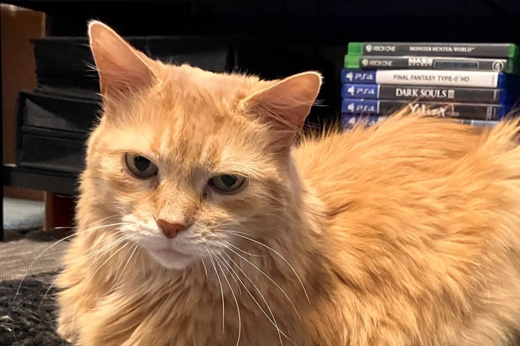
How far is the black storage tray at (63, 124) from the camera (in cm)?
121.1
